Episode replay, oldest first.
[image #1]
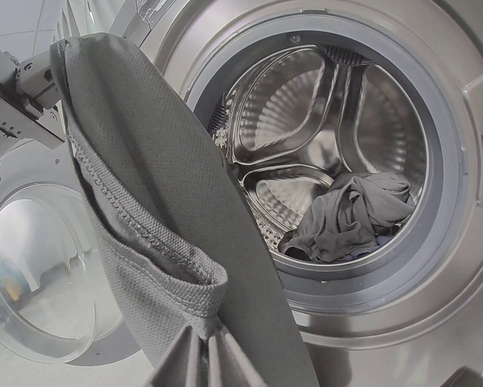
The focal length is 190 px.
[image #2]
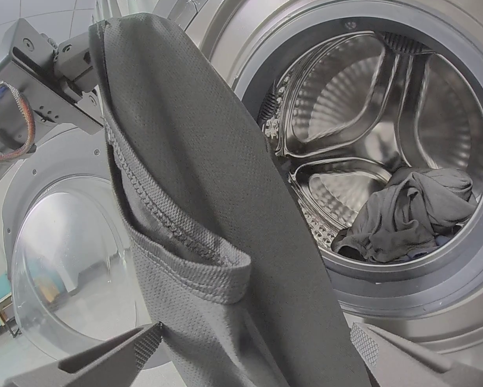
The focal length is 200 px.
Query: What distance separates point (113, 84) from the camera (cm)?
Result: 9.0 cm.
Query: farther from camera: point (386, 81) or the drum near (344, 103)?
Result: The drum near (344, 103).
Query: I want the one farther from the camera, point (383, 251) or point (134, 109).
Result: Point (383, 251).
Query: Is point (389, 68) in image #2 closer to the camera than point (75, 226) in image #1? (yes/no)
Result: No.
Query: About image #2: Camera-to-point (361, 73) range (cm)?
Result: 35.4 cm.
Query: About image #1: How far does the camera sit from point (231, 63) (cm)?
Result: 18.2 cm.
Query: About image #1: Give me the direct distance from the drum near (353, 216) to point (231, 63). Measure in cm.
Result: 26.2 cm.
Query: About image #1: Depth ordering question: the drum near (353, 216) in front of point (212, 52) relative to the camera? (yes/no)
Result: No.
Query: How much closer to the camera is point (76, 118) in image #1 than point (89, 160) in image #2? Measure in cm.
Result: 20.3 cm.
